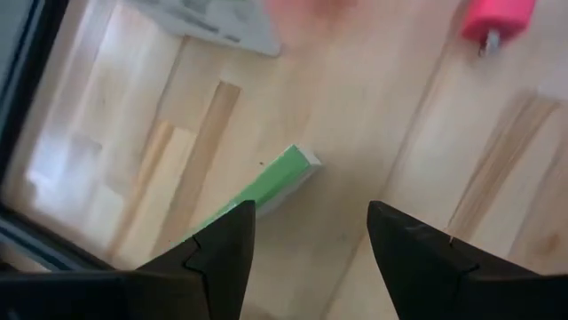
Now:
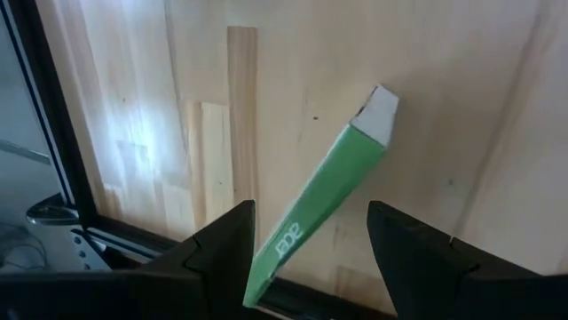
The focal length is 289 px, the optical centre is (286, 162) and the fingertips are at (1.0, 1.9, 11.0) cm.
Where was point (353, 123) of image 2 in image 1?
[295, 144]
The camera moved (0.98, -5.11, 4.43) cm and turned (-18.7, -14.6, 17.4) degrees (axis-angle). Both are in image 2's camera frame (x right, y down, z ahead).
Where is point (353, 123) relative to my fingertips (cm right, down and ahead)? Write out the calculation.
In image 1: (295, 144)
Lens distortion: small
With the camera's turn undone = (295, 144) rotated by (18.7, 14.6, -17.4) degrees = (352, 28)
Parallax in y = 28 - 123 = -95 px
Pixels from centre = 28 - 162 = -134 px
Depth = (focal length * move down - pixels from centre * move ahead) / parallax = (289 * (-5.11) - (-134) * 4.43) / (-95) = (-1476.79 - (-593.62)) / (-95) = -883.17 / (-95) = 9.3 cm
Right of the camera = (x - centre x) * depth / focal length = (353 - 286) * 9.3 / 289 = 2.2 cm
Down from the camera = (y - centre y) * depth / focal length = (123 - 162) * 9.3 / 289 = -1.3 cm
Offset = (right, down, depth) - fingertips = (2.2, -1.3, 9.3) - (1.0, 1.9, 11.0) = (1.2, -3.2, -1.7) cm
Between the fingers? no
